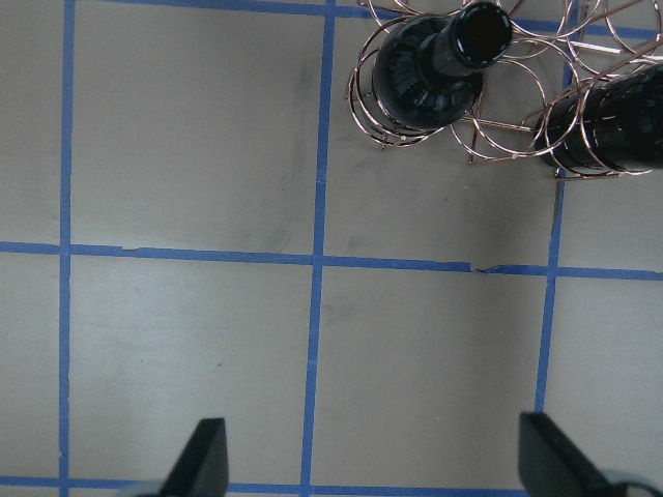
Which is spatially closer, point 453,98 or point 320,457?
point 453,98

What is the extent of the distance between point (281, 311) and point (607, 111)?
0.326 meters

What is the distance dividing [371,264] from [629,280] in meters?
0.266

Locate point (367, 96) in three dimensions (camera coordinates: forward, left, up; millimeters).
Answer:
(456, -28, 142)

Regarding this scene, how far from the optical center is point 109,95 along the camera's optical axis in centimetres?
45.0

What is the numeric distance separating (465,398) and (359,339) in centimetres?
12.6

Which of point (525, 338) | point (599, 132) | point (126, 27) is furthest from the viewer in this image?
point (525, 338)

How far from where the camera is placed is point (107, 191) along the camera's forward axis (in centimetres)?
45.8

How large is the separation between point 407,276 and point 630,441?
11.79 inches

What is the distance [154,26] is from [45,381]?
1.184 feet

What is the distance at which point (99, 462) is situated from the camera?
0.482 meters

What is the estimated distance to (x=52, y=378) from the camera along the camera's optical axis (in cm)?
47.2

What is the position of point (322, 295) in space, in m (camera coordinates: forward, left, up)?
(0.476, 0.015, -0.050)

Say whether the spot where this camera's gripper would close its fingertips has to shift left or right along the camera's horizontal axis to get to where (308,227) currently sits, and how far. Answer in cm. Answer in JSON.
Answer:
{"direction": "left", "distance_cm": 4.0}

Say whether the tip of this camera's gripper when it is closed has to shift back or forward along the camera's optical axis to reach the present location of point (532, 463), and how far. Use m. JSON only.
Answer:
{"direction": "back", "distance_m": 0.024}

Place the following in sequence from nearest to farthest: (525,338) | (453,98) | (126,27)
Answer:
(453,98)
(126,27)
(525,338)

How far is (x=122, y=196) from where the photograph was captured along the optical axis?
459mm

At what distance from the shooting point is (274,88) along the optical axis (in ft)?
1.496

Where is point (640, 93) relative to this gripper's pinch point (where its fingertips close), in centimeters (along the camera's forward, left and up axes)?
(15.9, -19.2, 16.2)

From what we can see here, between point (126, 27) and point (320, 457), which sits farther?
point (320, 457)

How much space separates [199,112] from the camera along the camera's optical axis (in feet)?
1.493

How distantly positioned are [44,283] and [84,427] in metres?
0.150

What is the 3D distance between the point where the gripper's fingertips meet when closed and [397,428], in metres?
0.359

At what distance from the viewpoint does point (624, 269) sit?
0.487 metres

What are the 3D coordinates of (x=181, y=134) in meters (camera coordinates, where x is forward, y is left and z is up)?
(0.456, 0.148, 0.106)

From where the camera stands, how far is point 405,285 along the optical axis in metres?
0.479

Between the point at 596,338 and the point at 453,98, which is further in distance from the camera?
the point at 596,338
